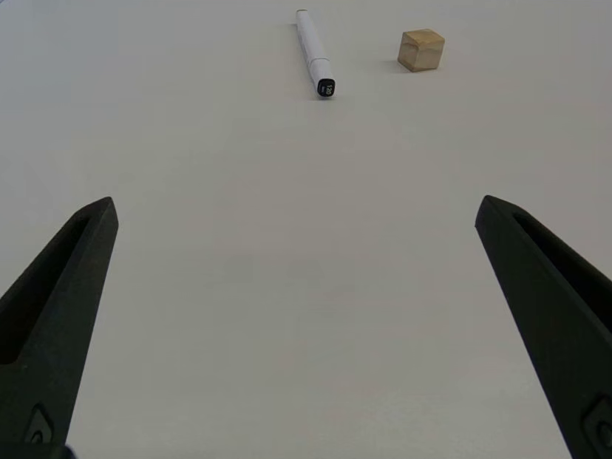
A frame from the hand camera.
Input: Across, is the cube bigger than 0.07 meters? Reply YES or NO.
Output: NO
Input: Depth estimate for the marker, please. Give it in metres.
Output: 0.373 meters
